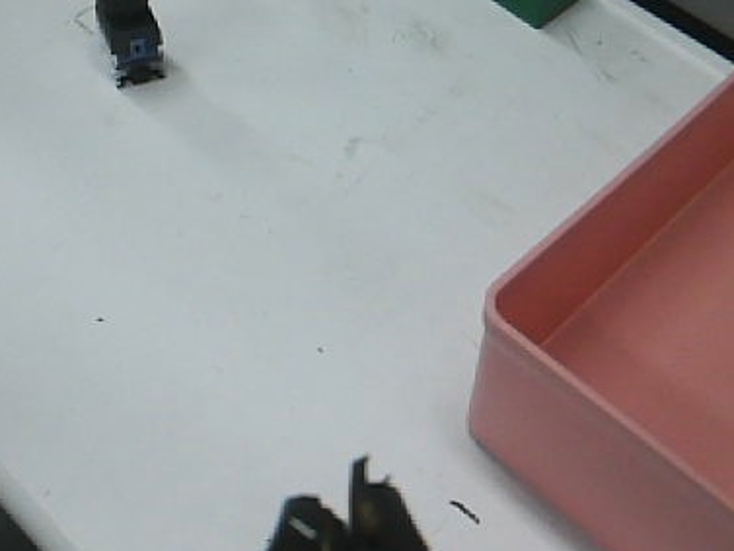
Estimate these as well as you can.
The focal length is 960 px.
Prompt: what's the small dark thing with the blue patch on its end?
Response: looks like a small toy vehicle

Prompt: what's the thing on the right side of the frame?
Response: an open pink bin

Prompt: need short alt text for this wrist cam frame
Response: Gripper over a scuffed white tabletop

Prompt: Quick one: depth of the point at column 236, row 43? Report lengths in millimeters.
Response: Roughly 579 millimetres.

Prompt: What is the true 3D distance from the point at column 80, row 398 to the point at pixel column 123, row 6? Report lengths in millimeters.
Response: It's about 211 millimetres.

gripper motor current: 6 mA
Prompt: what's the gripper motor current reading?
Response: 6 mA

